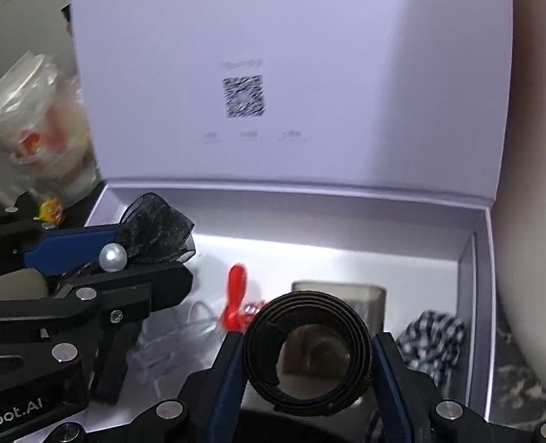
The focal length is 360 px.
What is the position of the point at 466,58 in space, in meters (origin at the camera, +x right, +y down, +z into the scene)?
(0.071, -0.064, 0.112)

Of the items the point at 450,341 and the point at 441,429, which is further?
the point at 450,341

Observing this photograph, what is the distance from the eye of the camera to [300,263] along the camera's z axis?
20.8cm

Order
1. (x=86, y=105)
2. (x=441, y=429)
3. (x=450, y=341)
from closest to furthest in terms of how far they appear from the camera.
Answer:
(x=441, y=429) < (x=450, y=341) < (x=86, y=105)

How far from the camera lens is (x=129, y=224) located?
141 millimetres

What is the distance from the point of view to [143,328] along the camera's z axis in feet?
0.699

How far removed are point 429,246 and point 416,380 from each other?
0.105 metres

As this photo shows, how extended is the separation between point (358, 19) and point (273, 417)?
0.176 metres

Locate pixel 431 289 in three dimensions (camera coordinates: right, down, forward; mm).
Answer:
(85, 36, 178)

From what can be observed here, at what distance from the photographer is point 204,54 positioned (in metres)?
0.150

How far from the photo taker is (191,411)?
77mm

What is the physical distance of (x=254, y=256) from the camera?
0.719 feet

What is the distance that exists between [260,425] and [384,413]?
85 millimetres

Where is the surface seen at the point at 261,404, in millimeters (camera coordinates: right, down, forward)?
(-7, 88, 157)

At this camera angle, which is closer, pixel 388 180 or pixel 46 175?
pixel 388 180

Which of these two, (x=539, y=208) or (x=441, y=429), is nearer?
(x=441, y=429)

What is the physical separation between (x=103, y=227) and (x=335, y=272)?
125 mm

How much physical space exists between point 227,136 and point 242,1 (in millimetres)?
64

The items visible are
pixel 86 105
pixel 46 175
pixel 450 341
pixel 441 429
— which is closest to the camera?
pixel 441 429

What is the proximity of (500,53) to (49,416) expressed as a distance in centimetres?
18.2

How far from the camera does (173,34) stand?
0.493 ft

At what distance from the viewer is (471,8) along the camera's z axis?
0.332 ft

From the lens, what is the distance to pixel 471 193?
0.137 m
